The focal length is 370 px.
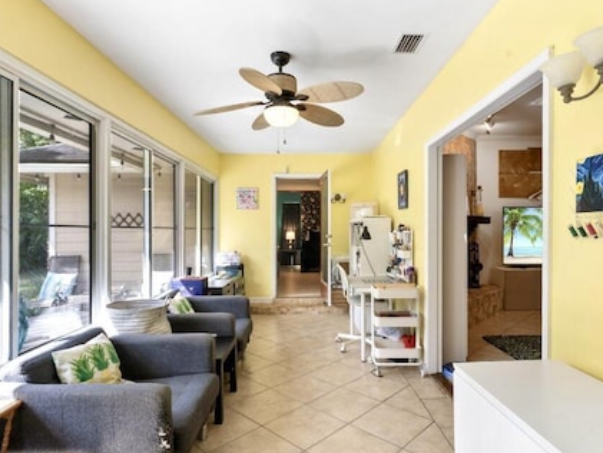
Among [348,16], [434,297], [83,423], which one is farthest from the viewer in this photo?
[434,297]

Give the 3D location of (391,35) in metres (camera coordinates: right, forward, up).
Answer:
(0.62, 2.45, 1.29)

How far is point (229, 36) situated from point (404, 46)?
4.04 ft

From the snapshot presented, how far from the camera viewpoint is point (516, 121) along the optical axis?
15.1 feet

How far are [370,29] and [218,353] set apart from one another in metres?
2.52

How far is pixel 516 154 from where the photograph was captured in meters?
5.48

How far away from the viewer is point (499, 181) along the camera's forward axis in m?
5.52

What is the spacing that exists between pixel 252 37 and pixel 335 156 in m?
4.10

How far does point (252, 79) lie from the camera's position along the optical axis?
7.72ft

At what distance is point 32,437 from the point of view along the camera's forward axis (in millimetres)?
1673

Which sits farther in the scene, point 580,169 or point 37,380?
point 37,380

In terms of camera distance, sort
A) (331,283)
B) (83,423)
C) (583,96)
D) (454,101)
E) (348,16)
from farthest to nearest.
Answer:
1. (331,283)
2. (454,101)
3. (348,16)
4. (83,423)
5. (583,96)

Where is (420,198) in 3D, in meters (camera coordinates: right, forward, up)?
(1.22, 3.68, 0.28)

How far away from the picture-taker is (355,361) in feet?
12.3

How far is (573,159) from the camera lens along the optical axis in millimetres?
1487

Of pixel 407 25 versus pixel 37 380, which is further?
pixel 407 25

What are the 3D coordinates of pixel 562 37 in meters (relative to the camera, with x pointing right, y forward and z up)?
(1.15, 1.54, 0.83)

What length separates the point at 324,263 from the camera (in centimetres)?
664

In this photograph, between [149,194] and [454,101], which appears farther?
[149,194]

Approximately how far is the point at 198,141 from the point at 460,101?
378 cm

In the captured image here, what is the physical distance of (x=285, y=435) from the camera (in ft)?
8.10

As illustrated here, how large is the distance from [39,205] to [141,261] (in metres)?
1.56

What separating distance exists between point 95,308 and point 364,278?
2.87m
